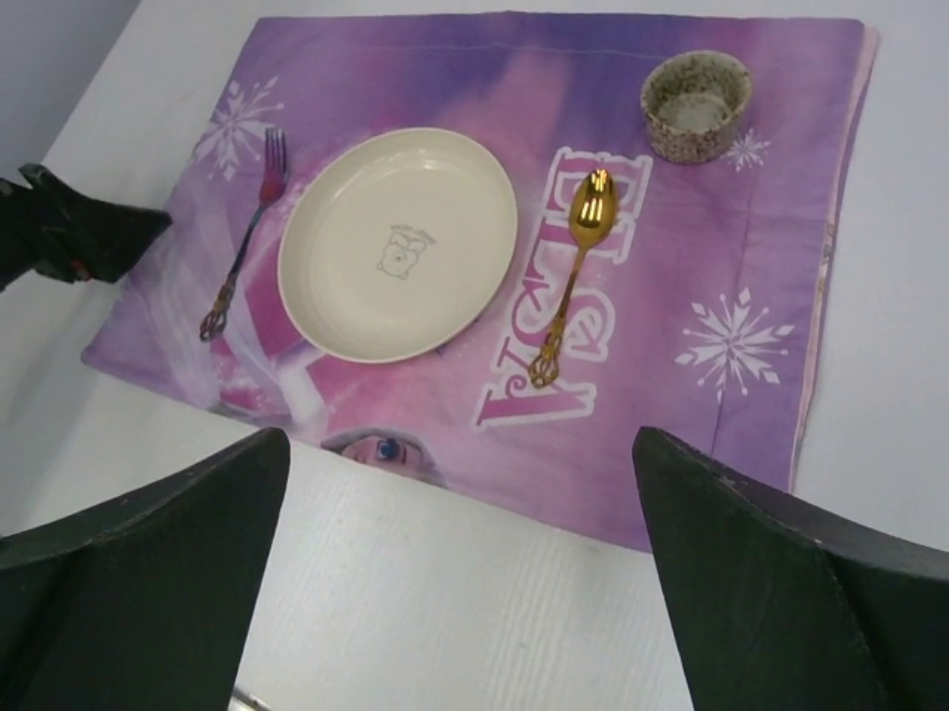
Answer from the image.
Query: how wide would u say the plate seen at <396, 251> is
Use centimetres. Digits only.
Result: 19.9
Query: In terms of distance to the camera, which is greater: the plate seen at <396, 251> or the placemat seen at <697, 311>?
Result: plate
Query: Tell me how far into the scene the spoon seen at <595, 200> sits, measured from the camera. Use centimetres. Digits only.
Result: 40.8
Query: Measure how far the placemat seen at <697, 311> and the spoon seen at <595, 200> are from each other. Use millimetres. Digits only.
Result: 105
